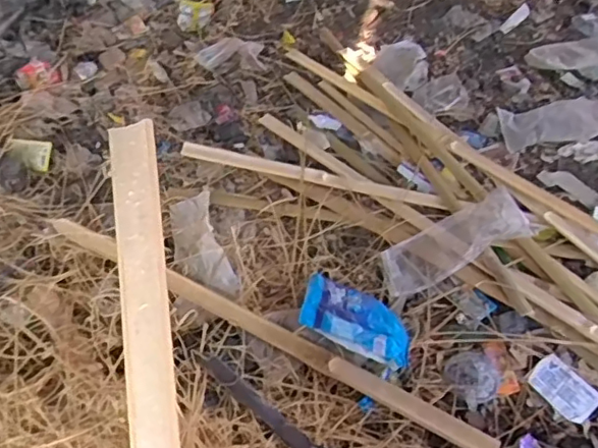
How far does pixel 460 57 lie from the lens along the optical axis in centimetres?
143.5

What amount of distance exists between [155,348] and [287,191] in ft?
2.831

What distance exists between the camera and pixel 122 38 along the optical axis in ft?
4.748

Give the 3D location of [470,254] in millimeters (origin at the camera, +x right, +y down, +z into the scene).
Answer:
(304, 53, 1052)

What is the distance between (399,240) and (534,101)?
55.4 centimetres

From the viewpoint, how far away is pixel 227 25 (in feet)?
4.952

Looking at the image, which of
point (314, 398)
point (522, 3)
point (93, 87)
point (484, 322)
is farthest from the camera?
point (522, 3)

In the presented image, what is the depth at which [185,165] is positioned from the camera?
1.185m

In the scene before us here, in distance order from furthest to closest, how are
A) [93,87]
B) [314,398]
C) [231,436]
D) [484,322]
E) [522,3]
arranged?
[522,3]
[93,87]
[484,322]
[314,398]
[231,436]

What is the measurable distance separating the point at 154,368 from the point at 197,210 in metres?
0.803

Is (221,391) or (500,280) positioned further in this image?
(500,280)

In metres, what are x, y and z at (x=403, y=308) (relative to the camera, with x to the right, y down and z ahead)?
(0.185, 0.148, 1.041)

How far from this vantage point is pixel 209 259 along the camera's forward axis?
1.019 meters

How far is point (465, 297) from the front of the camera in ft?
3.460

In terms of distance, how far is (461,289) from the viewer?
1.057 metres

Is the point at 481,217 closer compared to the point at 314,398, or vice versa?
the point at 314,398

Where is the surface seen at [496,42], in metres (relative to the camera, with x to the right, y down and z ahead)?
(0.488, -0.449, 1.462)

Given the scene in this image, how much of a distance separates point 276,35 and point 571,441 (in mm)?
1100

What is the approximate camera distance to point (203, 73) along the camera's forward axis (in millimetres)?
1391

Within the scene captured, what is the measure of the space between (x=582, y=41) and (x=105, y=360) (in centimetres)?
130.5

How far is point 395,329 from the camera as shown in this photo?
38.66 inches

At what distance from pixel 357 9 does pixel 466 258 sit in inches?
31.23

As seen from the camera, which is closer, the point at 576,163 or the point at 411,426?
the point at 411,426
